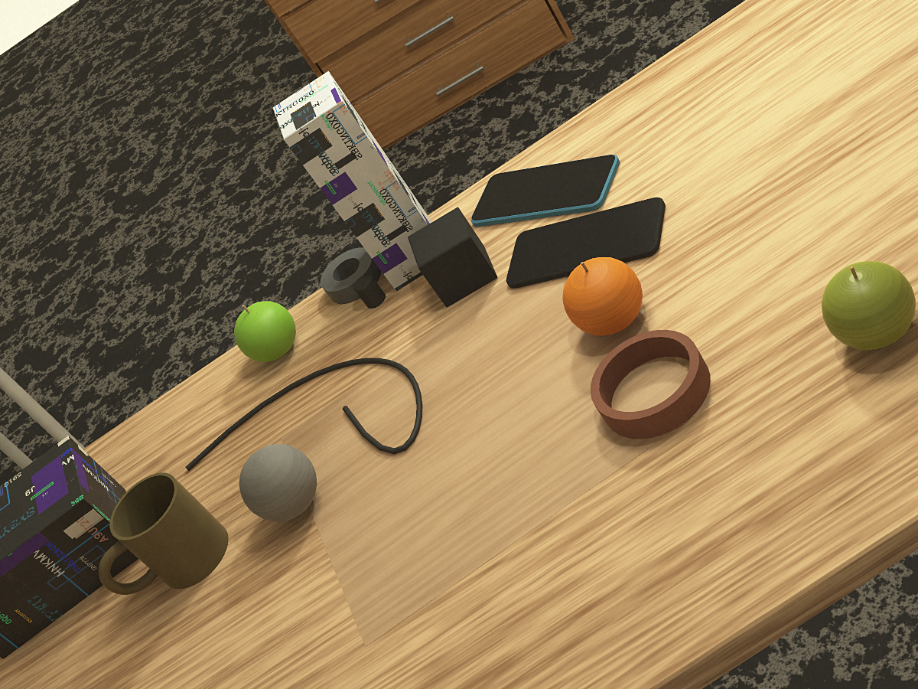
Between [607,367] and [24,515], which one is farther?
[24,515]

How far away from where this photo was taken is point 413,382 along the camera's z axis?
1.207 meters

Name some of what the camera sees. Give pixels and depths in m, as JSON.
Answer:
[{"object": "ball", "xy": [278, 482], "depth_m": 1.126}, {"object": "box", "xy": [354, 175], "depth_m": 1.246}]

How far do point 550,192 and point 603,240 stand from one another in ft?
0.374

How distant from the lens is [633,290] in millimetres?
1095

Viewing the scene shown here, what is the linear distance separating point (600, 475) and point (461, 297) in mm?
299

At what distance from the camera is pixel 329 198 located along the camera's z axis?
4.108 feet

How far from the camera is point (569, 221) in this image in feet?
4.105

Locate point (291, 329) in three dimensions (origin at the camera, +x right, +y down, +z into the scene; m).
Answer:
(-0.167, -0.015, 1.330)

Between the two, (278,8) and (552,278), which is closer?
(552,278)

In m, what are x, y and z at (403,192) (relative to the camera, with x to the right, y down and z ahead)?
(-0.053, -0.144, 1.269)

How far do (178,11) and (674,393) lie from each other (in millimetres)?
3987

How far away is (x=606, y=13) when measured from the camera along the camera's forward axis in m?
3.189

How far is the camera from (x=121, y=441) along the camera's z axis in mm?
1391

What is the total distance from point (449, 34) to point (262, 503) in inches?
84.85

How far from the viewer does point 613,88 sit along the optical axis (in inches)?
116.20

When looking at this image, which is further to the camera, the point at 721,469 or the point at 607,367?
the point at 607,367

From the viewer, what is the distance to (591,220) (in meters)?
1.235
